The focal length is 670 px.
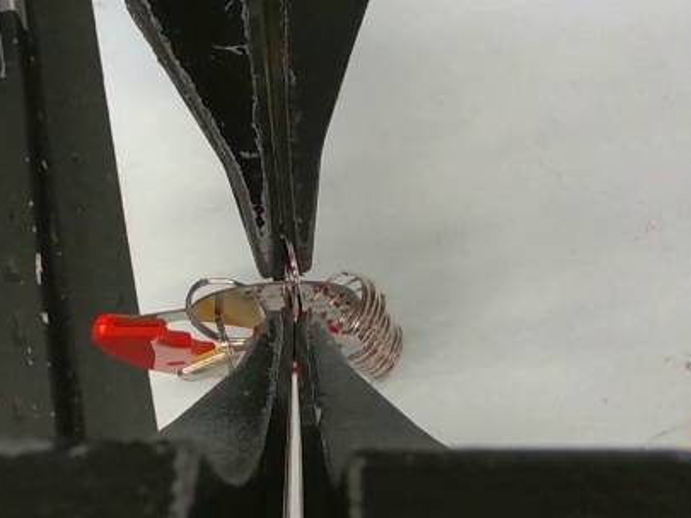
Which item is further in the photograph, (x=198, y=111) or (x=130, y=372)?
(x=130, y=372)

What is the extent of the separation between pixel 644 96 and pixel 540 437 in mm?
194

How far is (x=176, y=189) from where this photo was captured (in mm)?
327

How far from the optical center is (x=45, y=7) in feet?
1.191

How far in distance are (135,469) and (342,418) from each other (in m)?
0.055

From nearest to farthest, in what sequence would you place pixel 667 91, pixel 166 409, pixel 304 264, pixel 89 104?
1. pixel 304 264
2. pixel 166 409
3. pixel 89 104
4. pixel 667 91

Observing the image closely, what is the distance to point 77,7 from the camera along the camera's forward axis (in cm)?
36.1

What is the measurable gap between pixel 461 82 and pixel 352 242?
11.1 cm

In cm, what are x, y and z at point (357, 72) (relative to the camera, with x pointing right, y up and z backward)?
(0.6, 10.0, -35.7)

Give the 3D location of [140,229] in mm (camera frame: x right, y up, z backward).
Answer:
(-100, 15, -319)

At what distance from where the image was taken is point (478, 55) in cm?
36.7

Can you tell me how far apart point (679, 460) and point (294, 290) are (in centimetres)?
13.3

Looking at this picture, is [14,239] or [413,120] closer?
[14,239]

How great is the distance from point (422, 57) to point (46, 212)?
213 millimetres

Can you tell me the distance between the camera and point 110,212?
1.070 ft

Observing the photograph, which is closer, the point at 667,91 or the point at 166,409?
the point at 166,409

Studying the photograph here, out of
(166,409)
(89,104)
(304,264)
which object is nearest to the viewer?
(304,264)

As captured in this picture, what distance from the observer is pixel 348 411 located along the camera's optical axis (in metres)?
0.090

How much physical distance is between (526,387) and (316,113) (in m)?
0.221

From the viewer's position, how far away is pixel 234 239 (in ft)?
1.056

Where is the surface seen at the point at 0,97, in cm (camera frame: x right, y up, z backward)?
(-17.7, 8.3, -32.9)

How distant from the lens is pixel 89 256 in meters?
0.318

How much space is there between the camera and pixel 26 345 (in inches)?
11.59
